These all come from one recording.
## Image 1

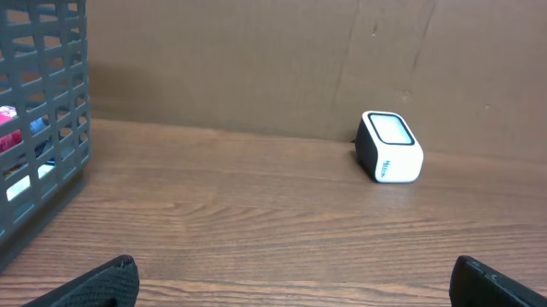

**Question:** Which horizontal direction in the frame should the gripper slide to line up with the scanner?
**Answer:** Right.

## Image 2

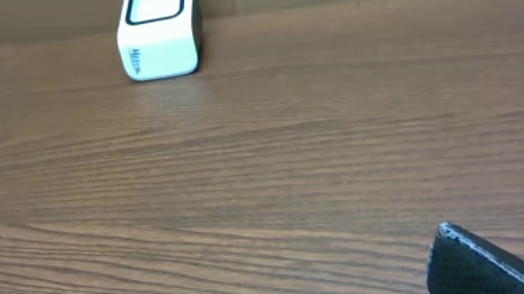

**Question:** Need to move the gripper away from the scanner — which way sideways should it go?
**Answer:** Right.

